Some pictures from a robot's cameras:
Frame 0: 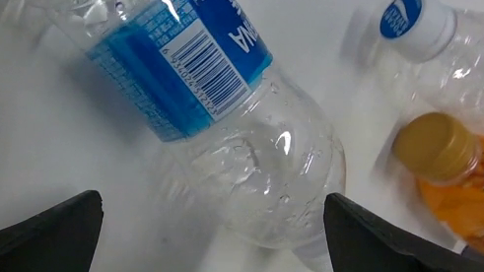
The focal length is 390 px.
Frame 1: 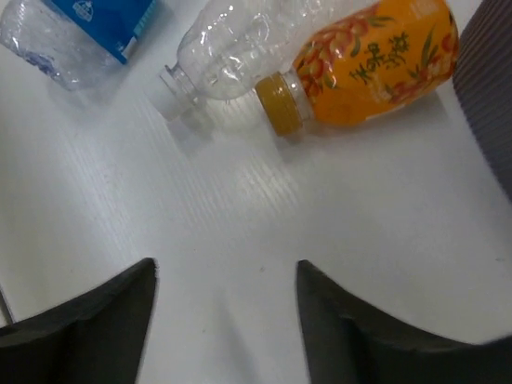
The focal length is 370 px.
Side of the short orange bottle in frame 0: right.
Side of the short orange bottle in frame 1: right.
